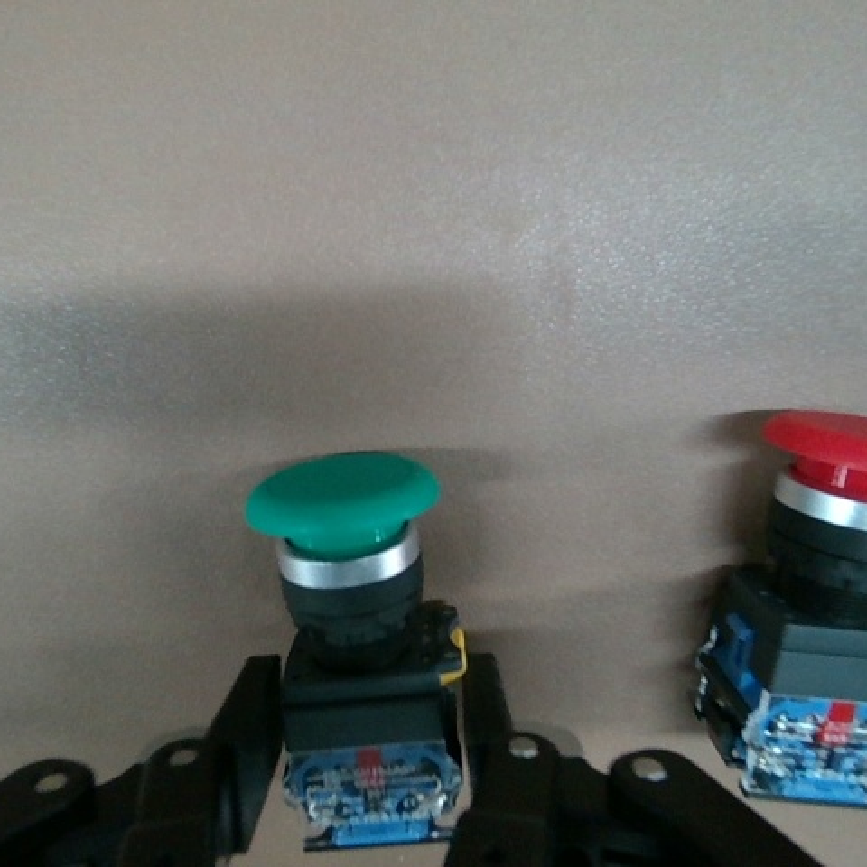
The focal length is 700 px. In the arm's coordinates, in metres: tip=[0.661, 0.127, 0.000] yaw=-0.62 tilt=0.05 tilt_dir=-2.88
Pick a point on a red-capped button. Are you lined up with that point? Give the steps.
Red-capped button: pixel (860, 472)
Spot straight below the gripper: (370, 690)
Error right in the picture ≈ 0.098 m
Error up in the picture ≈ 0.056 m
Picture right, in the arm's axes = (cos(yaw), sin(yaw)) = (cos(-0.62), sin(-0.62)) = (0.814, -0.581)
Picture up, in the arm's axes = (-sin(yaw), cos(yaw)) = (0.581, 0.814)
Move = error right × picture right + error up × picture up = 0.098 × (0.814, -0.581) + 0.056 × (0.581, 0.814) = (0.112, -0.011) m
Goal = tip + move = (0.661, 0.127) + (0.112, -0.011) = (0.773, 0.116) m
Length of the move = √(0.112² + (-0.011)²) = 0.113 m
Lined up (within 0.02 m)? 0.113 ≥ 0.02, so no
